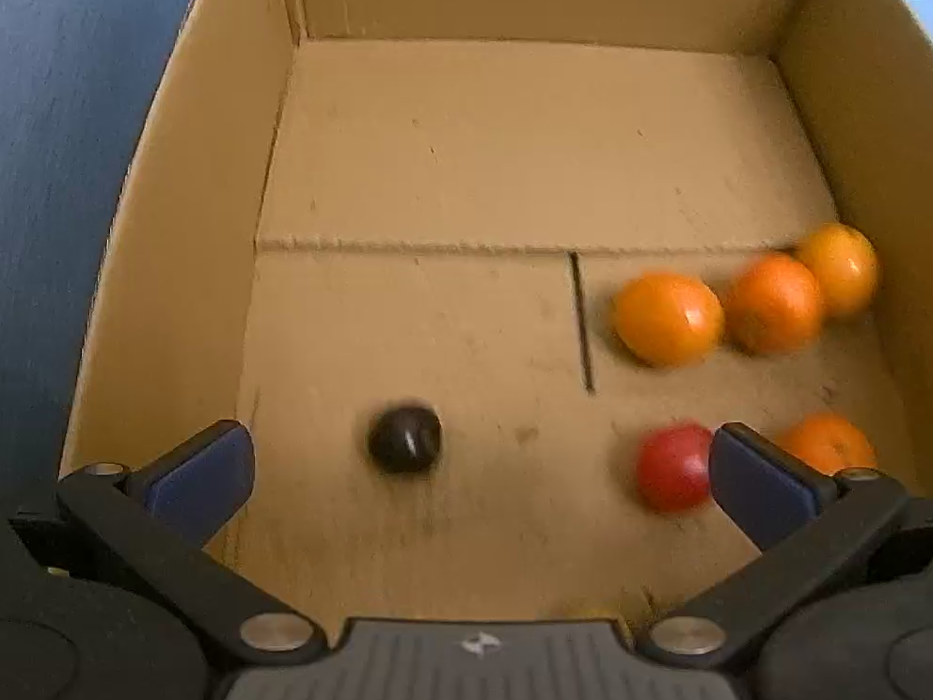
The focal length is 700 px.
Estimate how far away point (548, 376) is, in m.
0.261
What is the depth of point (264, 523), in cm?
22.3
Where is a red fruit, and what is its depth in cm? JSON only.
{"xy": [674, 467], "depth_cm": 21.7}
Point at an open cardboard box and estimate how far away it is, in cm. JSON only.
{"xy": [926, 156], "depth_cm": 23.8}
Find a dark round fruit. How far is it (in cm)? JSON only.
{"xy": [404, 437], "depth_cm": 22.4}
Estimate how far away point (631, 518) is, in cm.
23.1
